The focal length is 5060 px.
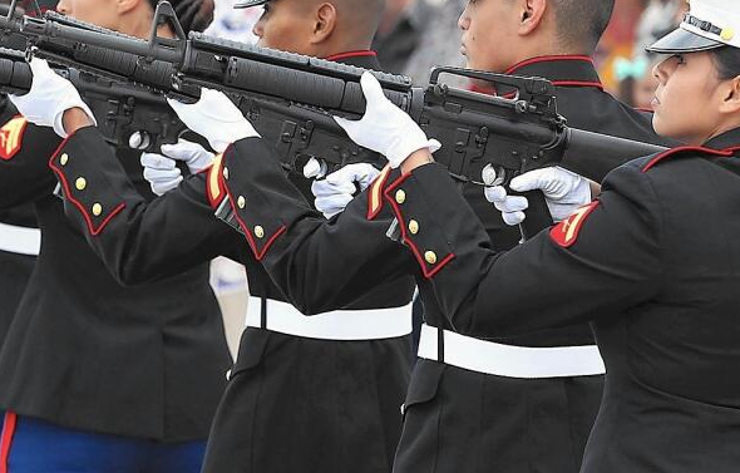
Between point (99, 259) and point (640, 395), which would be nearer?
point (640, 395)

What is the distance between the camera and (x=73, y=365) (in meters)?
10.0

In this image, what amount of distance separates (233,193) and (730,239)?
162 centimetres

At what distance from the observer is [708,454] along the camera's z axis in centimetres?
728

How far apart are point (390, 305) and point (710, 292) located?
7.49 feet

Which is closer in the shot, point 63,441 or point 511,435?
point 511,435

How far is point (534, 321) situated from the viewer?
7403mm

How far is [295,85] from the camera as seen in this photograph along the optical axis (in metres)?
8.53

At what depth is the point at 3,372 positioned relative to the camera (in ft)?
33.6

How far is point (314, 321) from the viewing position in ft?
30.3

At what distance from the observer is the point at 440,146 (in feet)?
27.1

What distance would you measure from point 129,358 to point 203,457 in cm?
25

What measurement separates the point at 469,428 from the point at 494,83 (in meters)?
0.58

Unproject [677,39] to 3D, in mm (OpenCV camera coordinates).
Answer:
(457, -292, 7525)

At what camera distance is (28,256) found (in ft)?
36.6

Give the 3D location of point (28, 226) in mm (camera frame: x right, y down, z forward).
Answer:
(-755, -22, 11163)

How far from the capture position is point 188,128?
31.2 feet

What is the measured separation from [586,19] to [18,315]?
1.96 metres

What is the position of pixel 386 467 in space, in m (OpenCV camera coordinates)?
(0.03, 0.42, 9.31)

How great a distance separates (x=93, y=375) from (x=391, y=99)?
1790 millimetres

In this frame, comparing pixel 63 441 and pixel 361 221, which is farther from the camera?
pixel 63 441
